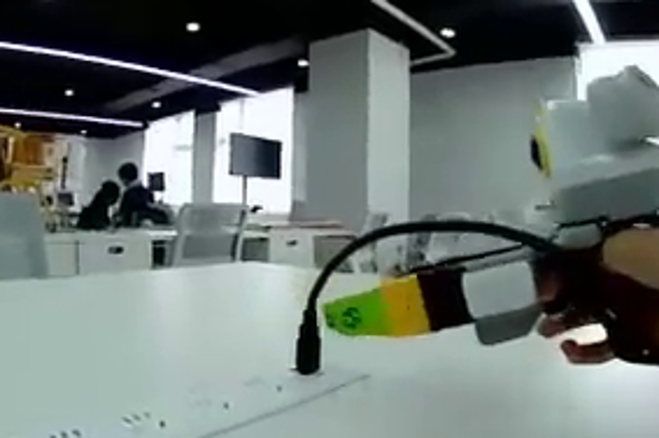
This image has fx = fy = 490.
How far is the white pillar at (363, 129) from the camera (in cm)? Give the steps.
Real size ≈ 98.6 cm
Endpoints: (306, 129), (408, 129)
Size in the image = 408 - 306 = 102 px
Depth = focal length × real size / size in the image = 490 × 98.6 / 102 = 473.7 cm
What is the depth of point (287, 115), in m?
5.848
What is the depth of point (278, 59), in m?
5.305
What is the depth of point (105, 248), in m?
2.121
